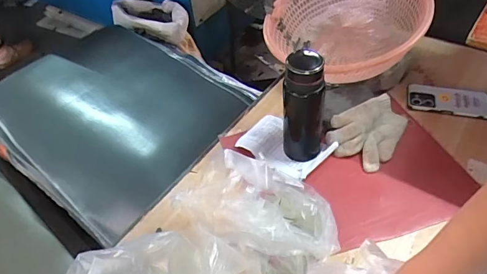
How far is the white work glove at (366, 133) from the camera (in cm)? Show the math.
Edge pixels: (333, 155), (391, 107)
Actual size ≈ 14.9 cm
Size in the image = sqrt((391 - 333)^2 + (155 - 107)^2) = 75 px
Focal length ≈ 400 px
Distance from the camera = focal length * actual size / size in the image = 400 * 14.9 / 75 = 79.5 cm
